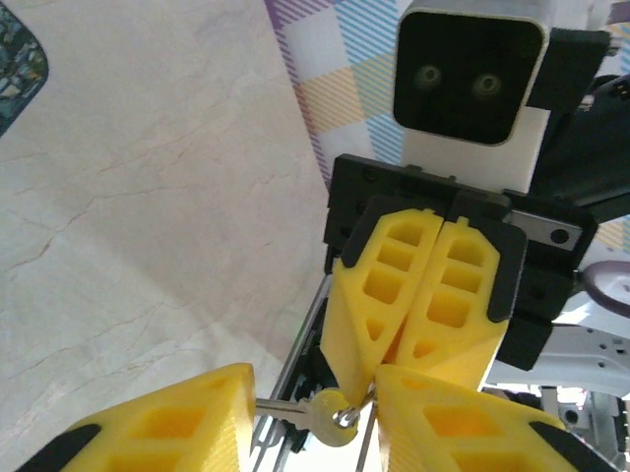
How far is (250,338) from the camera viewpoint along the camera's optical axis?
1.227ft

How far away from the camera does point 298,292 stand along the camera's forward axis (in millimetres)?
484

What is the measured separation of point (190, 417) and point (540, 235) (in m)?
0.138

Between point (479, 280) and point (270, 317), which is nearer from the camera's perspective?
point (479, 280)

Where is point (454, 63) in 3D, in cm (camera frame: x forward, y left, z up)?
(11.7, -4.4, 5.3)

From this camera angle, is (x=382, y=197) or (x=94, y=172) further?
(x=94, y=172)

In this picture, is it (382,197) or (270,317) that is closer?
(382,197)

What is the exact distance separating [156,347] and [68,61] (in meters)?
0.195

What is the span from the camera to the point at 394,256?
12.1 centimetres

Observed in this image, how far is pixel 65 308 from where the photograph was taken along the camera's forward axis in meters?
0.214

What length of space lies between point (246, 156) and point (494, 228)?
13.13 inches

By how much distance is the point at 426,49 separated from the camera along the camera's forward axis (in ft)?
0.386

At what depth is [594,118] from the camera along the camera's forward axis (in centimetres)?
18.3

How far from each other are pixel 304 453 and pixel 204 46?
17.63 inches

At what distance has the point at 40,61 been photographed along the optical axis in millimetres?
146

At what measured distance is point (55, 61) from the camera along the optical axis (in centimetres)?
23.2

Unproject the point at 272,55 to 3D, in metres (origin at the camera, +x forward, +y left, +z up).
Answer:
(0.527, 0.051, 0.249)

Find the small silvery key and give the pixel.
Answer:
(317,411)
